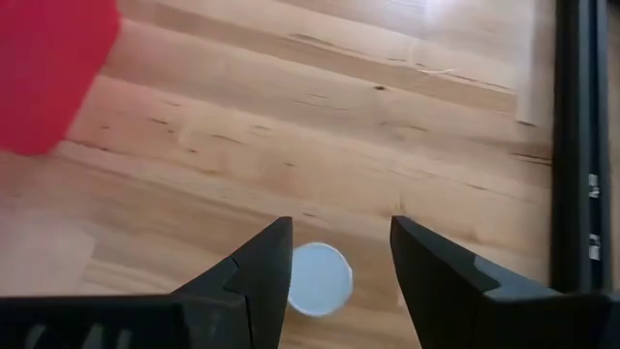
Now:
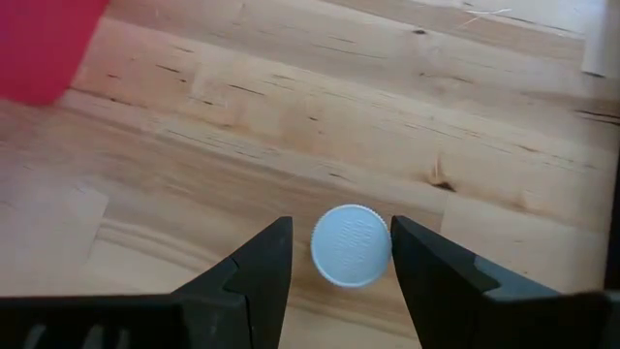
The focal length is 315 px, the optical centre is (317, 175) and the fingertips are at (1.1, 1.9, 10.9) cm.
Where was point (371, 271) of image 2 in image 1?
[337, 300]
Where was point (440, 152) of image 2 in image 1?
[401, 192]
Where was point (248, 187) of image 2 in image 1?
[230, 228]
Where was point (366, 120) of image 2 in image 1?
[336, 165]
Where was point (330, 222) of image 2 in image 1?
[299, 258]
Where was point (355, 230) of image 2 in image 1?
[321, 265]
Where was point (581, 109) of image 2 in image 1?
[518, 152]
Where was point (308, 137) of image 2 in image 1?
[285, 180]
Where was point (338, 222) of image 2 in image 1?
[306, 258]
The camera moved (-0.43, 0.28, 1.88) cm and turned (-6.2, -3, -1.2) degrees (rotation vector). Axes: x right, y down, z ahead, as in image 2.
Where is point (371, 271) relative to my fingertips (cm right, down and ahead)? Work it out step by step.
In image 1: (337, 300)
Lens distortion: small
With the camera's turn undone = (337, 300) rotated by (6.2, 3, 1.2) degrees = (350, 263)
Disparity in x = 350 - 371 = -21 px
Pixels from centre = 350 - 317 = 33 px
Depth = (focal length · move right - pixels from centre · move ahead) / disparity = (315 · (-0.43) - 33 · 1.88) / (-21) = (-135.45 - 62.04) / (-21) = -197.49 / (-21) = 9.4 cm
Right of the camera = (x - centre x) · depth / focal length = (371 - 317) · 9.4 / 315 = 1.6 cm
Down from the camera = (y - centre y) · depth / focal length = (271 - 175) · 9.4 / 315 = 2.9 cm
From the fingertips = (right, down, depth) - fingertips = (1.6, 2.9, 9.4) - (1.1, 1.9, 10.9) = (0.5, 1.0, -1.5) cm
Is that point where the fingertips would close? yes
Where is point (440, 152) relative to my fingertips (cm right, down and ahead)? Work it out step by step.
In image 1: (401, 192)
Lens distortion: small
With the camera's turn undone = (401, 192) rotated by (6.2, 3, 1.2) degrees = (419, 160)
Disparity in x = 419 - 440 = -21 px
Pixels from centre = 419 - 317 = 102 px
Depth = (focal length · move right - pixels from centre · move ahead) / disparity = (315 · (-0.43) - 102 · 1.88) / (-21) = (-135.45 - 191.76) / (-21) = -327.21 / (-21) = 15.6 cm
Right of the camera = (x - centre x) · depth / focal length = (440 - 317) · 15.6 / 315 = 6.1 cm
Down from the camera = (y - centre y) · depth / focal length = (152 - 175) · 15.6 / 315 = -1.1 cm
From the fingertips = (right, down, depth) - fingertips = (6.1, -1.1, 15.6) - (1.1, 1.9, 10.9) = (5.0, -3.0, 4.7) cm
Is that point where the fingertips would close? no
